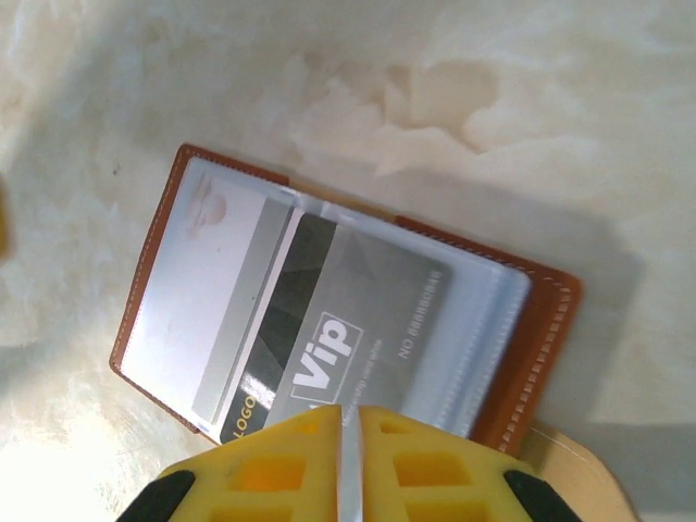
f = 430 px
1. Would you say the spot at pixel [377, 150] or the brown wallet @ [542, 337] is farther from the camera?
The spot at pixel [377, 150], by depth.
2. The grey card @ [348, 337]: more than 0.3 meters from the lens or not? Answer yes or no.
no
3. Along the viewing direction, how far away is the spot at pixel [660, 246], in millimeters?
Approximately 110 millimeters.
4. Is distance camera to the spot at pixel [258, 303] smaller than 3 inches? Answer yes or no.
no
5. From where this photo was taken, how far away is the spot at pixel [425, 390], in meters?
The depth is 0.121 meters.
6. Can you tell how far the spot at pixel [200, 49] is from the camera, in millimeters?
The camera is 188 millimeters from the spot at pixel [200, 49].
